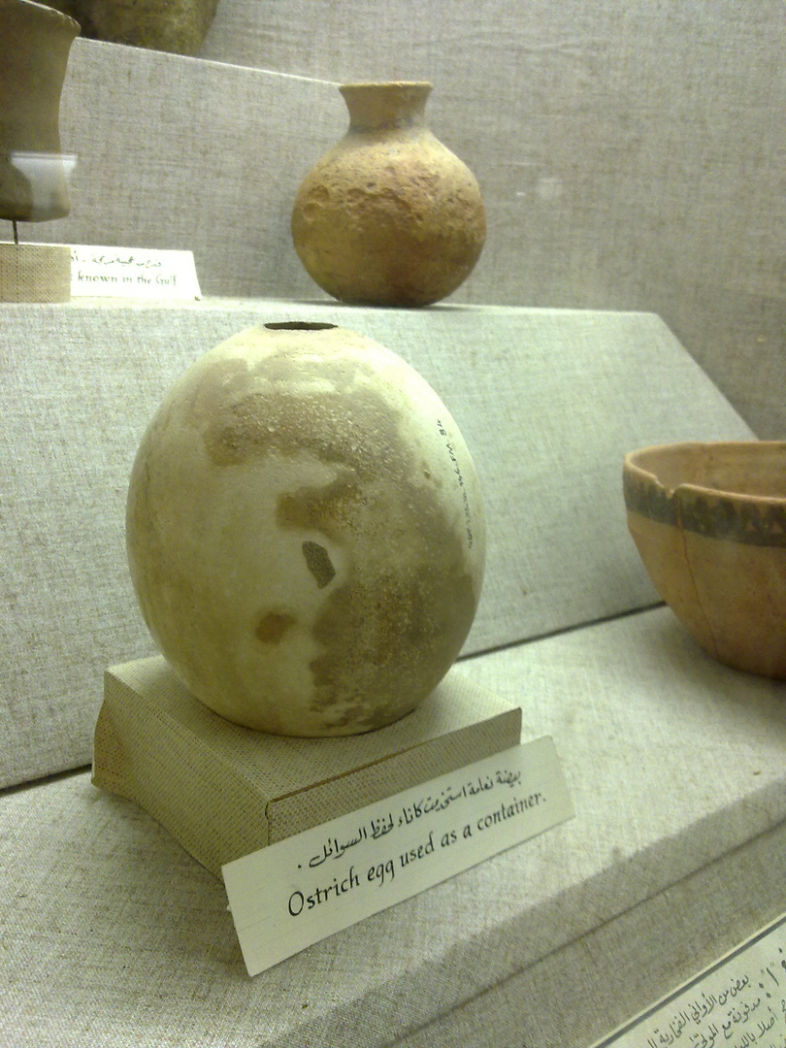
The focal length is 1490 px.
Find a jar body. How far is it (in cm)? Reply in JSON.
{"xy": [389, 207], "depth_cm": 77.0}
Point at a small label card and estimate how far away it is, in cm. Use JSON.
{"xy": [392, 852], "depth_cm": 51.1}
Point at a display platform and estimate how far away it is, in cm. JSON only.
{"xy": [272, 769], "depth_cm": 49.6}
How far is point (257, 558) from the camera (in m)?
0.469
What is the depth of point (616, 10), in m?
0.906
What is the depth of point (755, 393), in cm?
94.9
